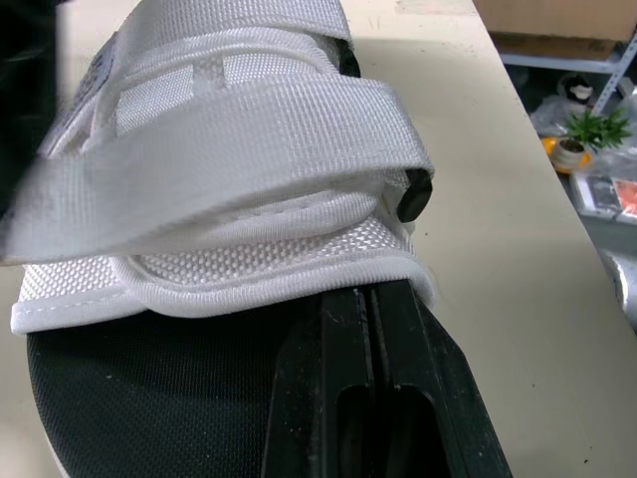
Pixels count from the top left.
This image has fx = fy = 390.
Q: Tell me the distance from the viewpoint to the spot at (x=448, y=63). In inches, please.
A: 10.8in.
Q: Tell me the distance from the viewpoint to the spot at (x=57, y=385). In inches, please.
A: 3.5in.
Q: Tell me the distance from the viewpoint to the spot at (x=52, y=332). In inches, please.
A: 3.8in.
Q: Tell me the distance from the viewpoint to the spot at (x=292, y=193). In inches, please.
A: 2.9in.
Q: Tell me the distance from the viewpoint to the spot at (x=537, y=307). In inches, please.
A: 6.1in.
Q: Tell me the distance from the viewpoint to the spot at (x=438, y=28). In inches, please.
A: 12.0in.
